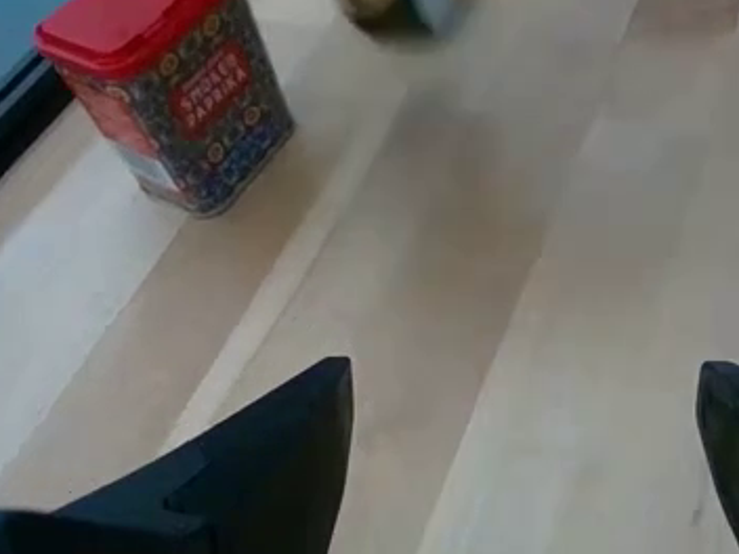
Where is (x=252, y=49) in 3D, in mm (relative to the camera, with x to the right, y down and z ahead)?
(-45, -89, 272)

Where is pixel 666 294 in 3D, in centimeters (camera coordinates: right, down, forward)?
(10.6, 0.6, 23.2)

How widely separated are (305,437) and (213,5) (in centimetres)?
20.4

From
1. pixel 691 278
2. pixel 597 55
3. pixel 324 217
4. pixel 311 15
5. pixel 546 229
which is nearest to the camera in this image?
pixel 691 278

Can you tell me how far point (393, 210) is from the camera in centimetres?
27.4

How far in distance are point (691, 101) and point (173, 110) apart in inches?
8.22

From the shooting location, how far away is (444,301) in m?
0.25

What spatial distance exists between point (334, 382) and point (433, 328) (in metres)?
0.15

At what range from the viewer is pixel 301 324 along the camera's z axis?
0.835 ft

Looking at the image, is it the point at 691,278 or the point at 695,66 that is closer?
the point at 691,278

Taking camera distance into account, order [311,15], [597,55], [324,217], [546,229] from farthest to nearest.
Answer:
[311,15] → [597,55] → [324,217] → [546,229]

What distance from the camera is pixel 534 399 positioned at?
0.22 m

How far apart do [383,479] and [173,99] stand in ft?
0.49

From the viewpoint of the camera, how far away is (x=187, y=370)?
253 mm

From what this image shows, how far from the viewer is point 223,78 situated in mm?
266

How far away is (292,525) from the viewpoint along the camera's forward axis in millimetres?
80

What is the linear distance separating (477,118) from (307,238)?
0.299 feet

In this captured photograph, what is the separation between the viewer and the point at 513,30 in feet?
1.05

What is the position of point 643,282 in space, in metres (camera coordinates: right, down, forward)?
(0.099, 0.002, 0.236)

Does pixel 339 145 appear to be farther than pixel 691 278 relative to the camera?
Yes

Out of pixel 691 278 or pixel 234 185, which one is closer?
pixel 691 278

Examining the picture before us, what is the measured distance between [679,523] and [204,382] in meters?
0.16

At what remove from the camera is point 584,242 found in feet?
0.82
